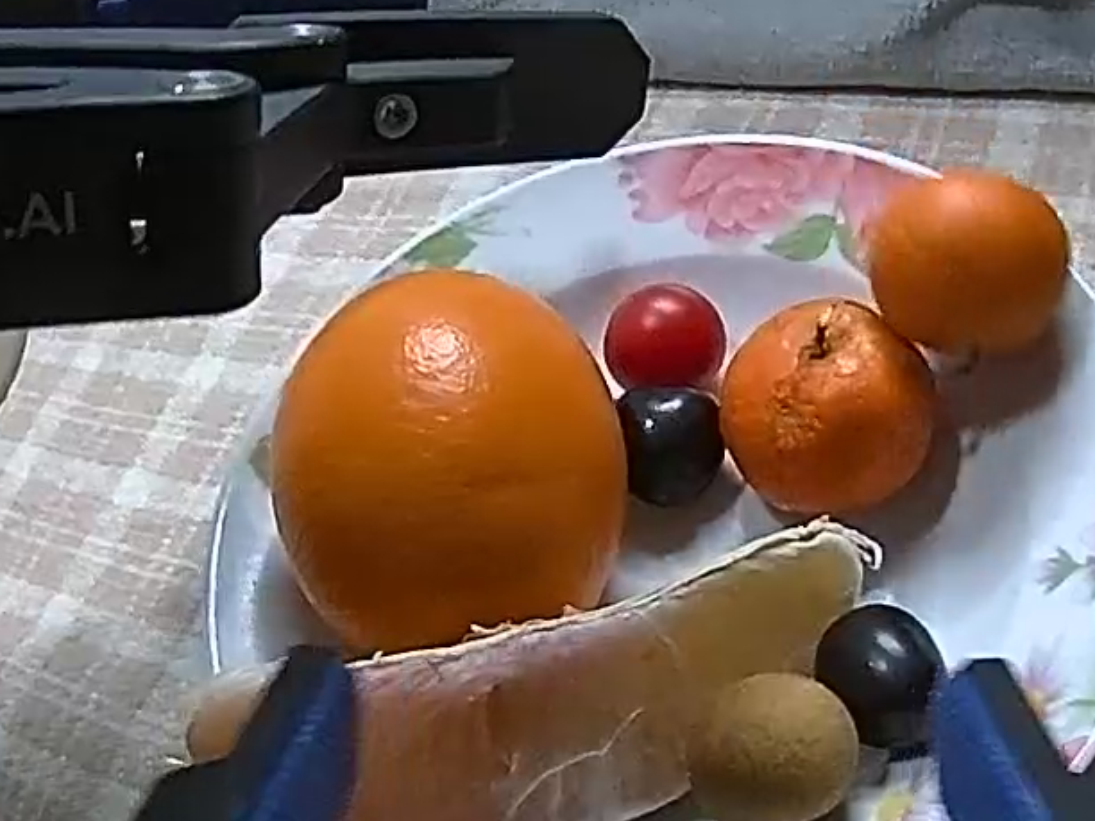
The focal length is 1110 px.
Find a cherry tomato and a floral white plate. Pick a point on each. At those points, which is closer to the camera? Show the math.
Cherry tomato: pixel (668, 335), depth: about 22.5 cm
Floral white plate: pixel (1078, 553), depth: about 17.2 cm
Comparison: 17.2 < 22.5
Closer: floral white plate
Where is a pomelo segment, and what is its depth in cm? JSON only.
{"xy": [594, 718], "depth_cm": 16.5}
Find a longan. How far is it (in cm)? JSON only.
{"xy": [773, 750], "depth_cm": 15.0}
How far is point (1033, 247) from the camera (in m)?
0.18
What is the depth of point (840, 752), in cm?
15.0
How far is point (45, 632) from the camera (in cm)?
24.2
